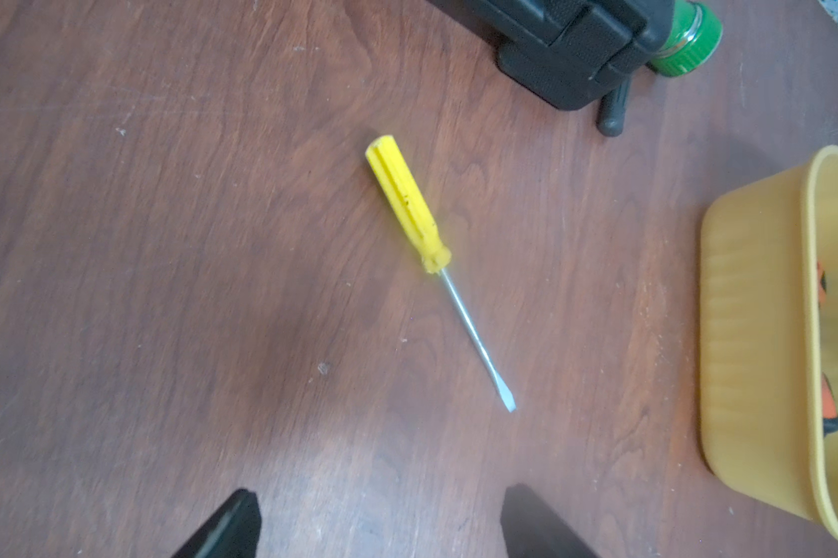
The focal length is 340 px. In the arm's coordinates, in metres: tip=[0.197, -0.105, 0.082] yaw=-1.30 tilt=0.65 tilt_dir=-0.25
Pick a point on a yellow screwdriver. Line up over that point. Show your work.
Yellow screwdriver: at (436, 261)
Spot straight below the gripper: (330, 427)
Gap right in the picture ~ 0.053 m
Gap up in the picture ~ 0.080 m
Picture right, in the arm's axes = (cos(yaw), sin(yaw)) = (cos(-1.30), sin(-1.30)) = (0.267, -0.964)
Picture up, in the arm's axes = (-sin(yaw), cos(yaw)) = (0.964, 0.267)
Move = gap right * picture right + gap up * picture up = 0.053 * (0.267, -0.964) + 0.080 * (0.964, 0.267) = (0.091, -0.030) m
Target = tip + move = (0.197, -0.105) + (0.091, -0.030) = (0.288, -0.135) m
Distance to move = sqrt(0.091**2 + (-0.030)**2) = 0.096 m
Lined up already (within 0.02 m)? 0.096 >= 0.02, so no
